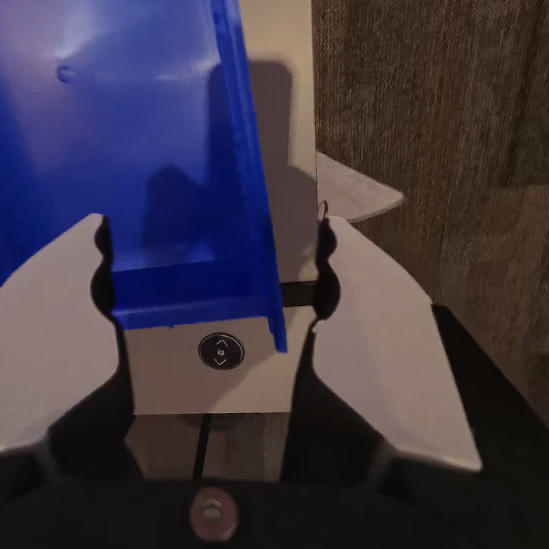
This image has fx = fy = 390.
viewer distance to the round black control button at pixel column 220, row 350 ... 303 mm
the spot at column 232, row 106 depth ... 168 mm
depth offset the spot at column 493, row 350 relative to the spot at column 484, row 226 ... 183 mm
